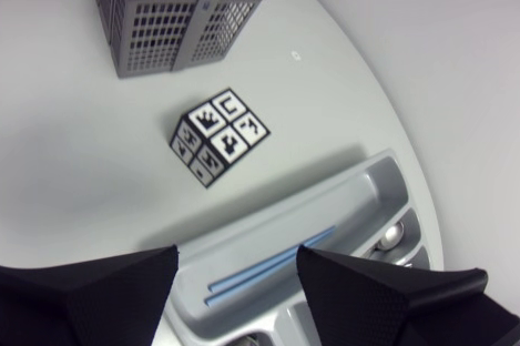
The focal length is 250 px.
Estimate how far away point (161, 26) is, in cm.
18.5
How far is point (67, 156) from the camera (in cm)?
19.7
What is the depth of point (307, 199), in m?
0.236
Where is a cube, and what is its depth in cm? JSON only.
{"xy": [222, 131], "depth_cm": 20.5}
